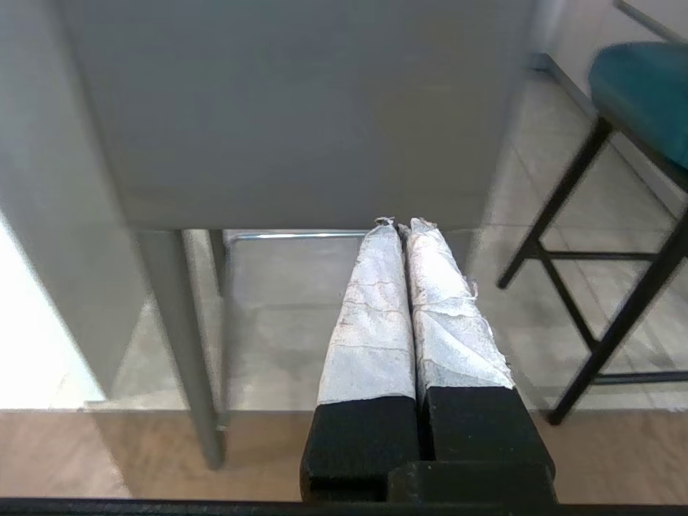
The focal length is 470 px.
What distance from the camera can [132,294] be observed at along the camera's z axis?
0.986 metres

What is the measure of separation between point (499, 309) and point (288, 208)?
78.5 cm

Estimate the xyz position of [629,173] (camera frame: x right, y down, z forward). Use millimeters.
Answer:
(980, -290, 1567)

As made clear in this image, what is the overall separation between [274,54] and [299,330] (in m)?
0.731

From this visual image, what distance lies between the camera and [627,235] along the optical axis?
4.363 ft

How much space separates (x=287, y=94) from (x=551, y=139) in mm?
1594

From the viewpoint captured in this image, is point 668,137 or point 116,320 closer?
point 668,137

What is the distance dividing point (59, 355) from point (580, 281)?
3.801 feet

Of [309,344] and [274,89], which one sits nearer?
[274,89]

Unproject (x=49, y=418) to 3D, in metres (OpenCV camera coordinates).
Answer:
(-0.529, 0.290, 0.851)

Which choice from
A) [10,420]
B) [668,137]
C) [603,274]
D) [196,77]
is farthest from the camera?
[603,274]

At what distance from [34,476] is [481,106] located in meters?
0.885

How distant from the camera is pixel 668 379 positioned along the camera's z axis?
83.6cm

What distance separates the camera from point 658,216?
1404 mm

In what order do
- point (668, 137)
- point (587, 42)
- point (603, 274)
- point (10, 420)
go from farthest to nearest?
point (587, 42) → point (603, 274) → point (10, 420) → point (668, 137)

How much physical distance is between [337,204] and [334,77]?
12.8 cm

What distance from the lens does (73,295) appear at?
753mm

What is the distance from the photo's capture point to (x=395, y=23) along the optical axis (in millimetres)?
351

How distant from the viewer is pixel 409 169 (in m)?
0.442

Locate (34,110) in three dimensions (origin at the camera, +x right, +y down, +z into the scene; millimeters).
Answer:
(-416, -199, 641)

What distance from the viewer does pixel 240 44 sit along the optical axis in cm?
35.4

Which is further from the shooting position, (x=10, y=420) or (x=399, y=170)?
(x=10, y=420)

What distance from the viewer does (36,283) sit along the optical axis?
2.164 feet
